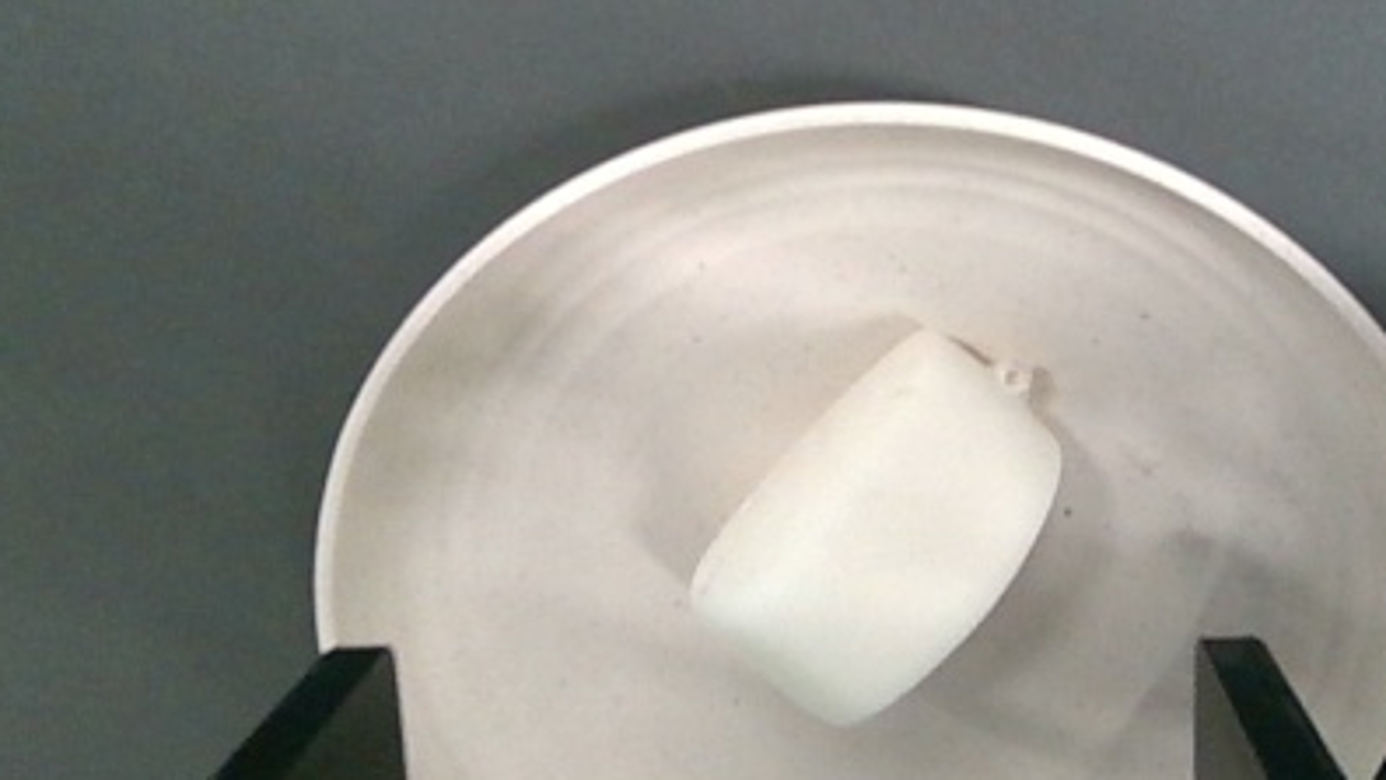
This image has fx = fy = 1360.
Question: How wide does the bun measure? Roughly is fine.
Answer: Best guess: 4 cm.

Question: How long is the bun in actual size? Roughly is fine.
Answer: 7 cm or so.

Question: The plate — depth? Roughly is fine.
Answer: It's roughly 23 cm from the lens.

